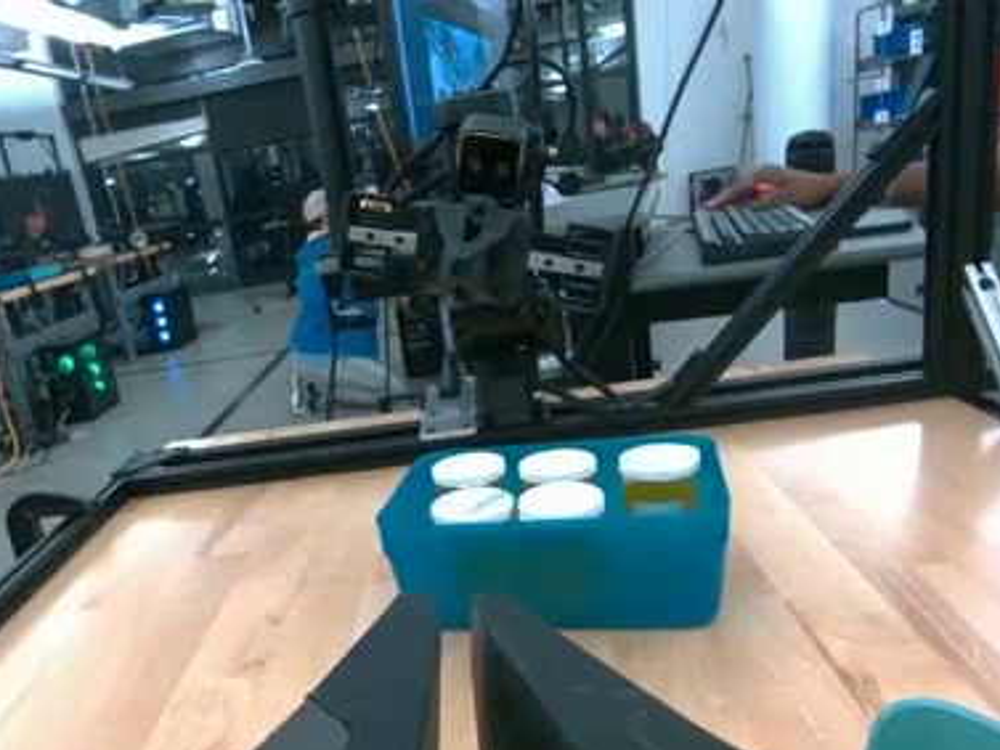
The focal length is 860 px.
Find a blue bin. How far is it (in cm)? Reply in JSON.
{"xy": [622, 571], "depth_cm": 43.6}
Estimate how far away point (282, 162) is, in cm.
521.6
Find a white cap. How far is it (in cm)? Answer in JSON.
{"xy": [558, 502], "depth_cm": 45.2}
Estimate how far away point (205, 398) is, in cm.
492.3
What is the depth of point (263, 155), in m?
5.201
